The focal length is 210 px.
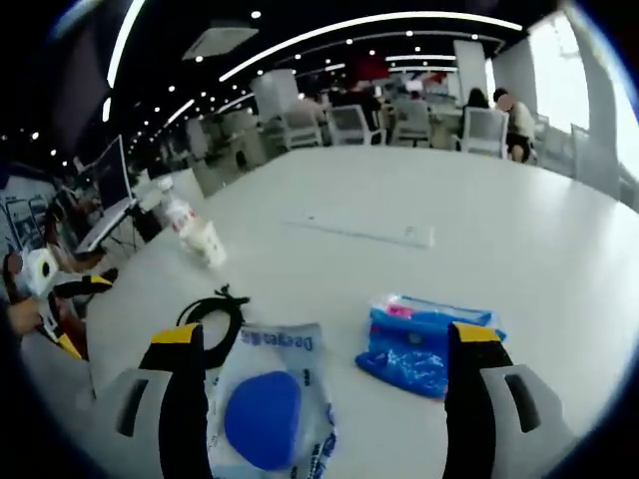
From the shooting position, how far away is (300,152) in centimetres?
100.7

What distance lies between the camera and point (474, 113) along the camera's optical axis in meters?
1.18

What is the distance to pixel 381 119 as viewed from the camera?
86.60 inches

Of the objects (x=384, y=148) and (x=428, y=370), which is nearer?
(x=428, y=370)

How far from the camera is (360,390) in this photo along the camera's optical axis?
157 millimetres

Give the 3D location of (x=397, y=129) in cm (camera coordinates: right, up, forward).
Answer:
(96.5, 138.7, 239.2)

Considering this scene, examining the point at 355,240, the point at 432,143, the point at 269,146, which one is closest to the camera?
the point at 355,240

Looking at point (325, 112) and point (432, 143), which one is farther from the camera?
point (325, 112)

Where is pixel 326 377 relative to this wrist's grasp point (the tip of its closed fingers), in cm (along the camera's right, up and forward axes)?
(-0.8, -8.0, 4.2)

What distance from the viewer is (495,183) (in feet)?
1.38

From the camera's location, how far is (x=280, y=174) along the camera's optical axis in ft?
2.44

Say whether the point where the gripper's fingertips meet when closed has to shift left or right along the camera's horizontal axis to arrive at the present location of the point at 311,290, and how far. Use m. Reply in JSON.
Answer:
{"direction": "left", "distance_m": 0.028}

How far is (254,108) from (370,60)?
11.536 ft

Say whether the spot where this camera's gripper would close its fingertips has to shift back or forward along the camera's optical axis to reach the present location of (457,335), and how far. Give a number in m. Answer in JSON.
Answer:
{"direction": "back", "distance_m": 0.050}

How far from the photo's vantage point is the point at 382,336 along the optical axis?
17.9cm

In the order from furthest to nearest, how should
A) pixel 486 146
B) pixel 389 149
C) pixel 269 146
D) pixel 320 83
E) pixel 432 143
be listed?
pixel 269 146
pixel 320 83
pixel 432 143
pixel 486 146
pixel 389 149

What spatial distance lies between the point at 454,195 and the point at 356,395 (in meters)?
0.44

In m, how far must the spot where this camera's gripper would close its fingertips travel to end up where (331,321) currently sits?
0.11

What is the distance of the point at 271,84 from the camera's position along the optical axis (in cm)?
415.4

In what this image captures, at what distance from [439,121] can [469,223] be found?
8.215 feet

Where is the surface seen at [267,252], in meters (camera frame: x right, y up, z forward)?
(-0.099, -0.030, 0.362)

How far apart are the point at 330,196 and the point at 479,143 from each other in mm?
1709

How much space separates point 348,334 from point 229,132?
5.57m

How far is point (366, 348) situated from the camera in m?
0.19

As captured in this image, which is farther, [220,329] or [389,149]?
[389,149]

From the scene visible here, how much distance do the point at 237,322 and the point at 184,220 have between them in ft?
0.83

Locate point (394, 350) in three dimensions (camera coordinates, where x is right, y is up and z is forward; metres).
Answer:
(0.065, -0.106, 0.167)
